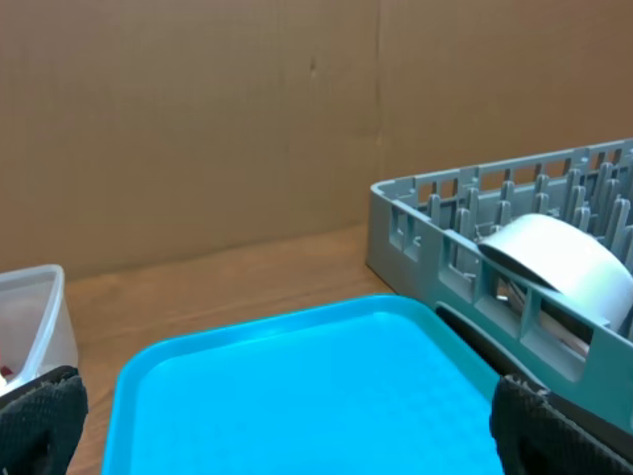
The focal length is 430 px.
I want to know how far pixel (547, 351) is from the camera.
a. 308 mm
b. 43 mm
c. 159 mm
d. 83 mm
a
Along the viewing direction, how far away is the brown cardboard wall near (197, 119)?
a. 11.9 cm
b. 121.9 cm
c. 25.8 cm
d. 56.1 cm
d
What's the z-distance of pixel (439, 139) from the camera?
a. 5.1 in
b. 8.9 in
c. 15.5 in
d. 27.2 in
d
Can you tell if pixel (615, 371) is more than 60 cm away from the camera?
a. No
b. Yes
a
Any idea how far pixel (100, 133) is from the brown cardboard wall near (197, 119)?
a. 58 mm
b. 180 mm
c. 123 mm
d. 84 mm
c
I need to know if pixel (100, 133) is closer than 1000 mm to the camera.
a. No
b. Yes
b
